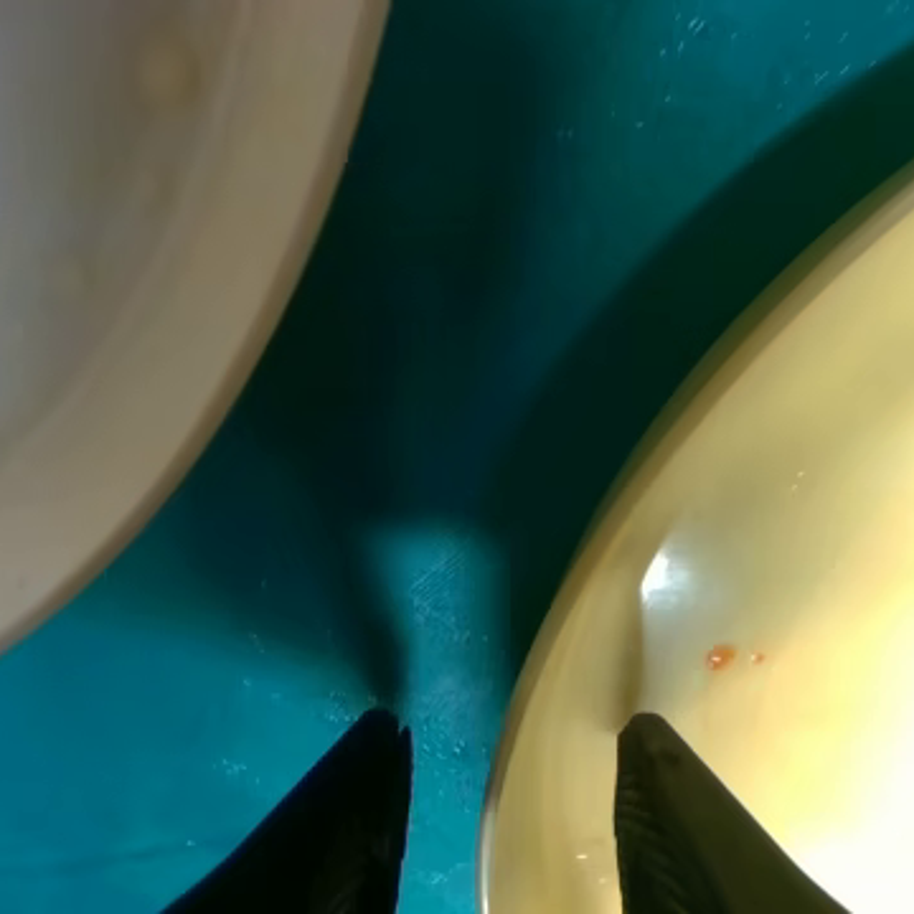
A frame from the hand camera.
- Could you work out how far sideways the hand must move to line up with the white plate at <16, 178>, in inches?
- Left by 1.6 inches
